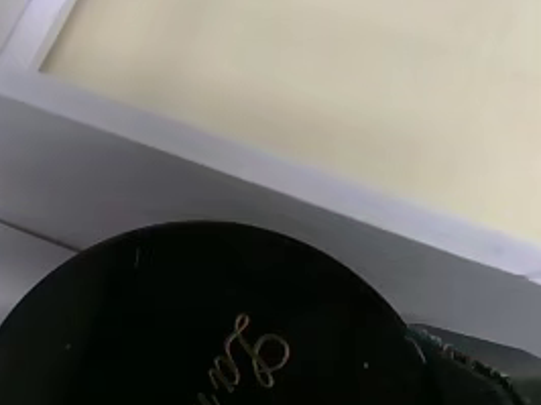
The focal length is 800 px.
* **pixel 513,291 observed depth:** 102 mm
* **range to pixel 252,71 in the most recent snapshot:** 178 mm
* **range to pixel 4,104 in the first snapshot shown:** 100 mm
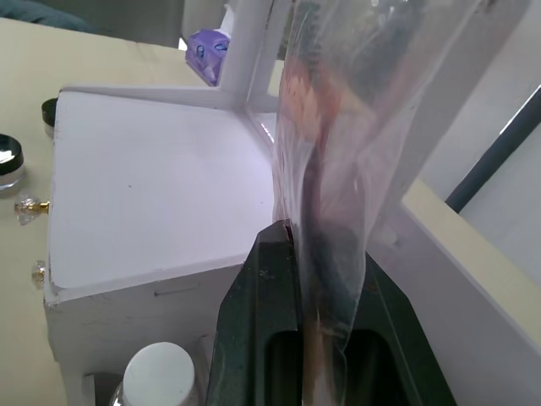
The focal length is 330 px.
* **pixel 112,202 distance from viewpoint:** 154 mm
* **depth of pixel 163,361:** 110 mm
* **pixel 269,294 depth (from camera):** 63 mm
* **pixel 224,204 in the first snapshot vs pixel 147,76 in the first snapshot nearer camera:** pixel 224,204 in the first snapshot
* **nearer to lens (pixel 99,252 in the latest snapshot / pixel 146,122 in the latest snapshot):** pixel 99,252 in the latest snapshot
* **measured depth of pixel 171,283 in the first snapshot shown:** 85 mm
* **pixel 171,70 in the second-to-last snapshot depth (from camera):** 177 mm
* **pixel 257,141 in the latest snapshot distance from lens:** 238 mm
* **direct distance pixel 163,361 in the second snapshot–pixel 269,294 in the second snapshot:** 69 mm
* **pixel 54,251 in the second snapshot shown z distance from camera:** 126 mm
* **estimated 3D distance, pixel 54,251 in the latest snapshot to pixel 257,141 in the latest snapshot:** 147 mm
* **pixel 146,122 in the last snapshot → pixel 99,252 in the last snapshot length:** 111 mm
